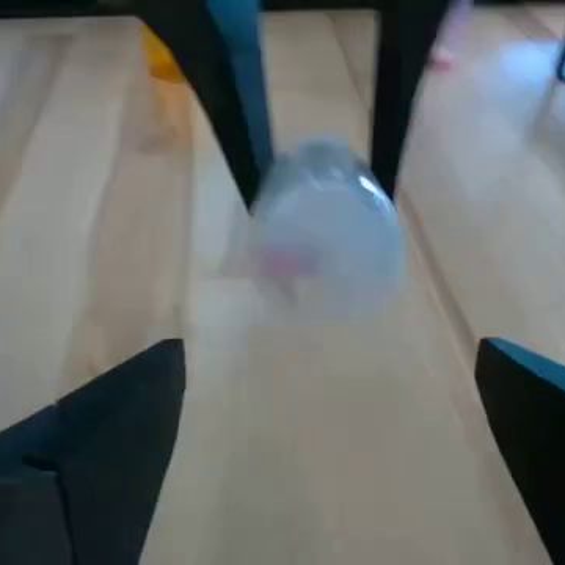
what move, relative to the hand itself, reaches the bottle at (328,229)
I need it in centimetres. Answer in a sentence.
Answer: Travel 0.3 cm left, 2.9 cm up and 0.6 cm forward.
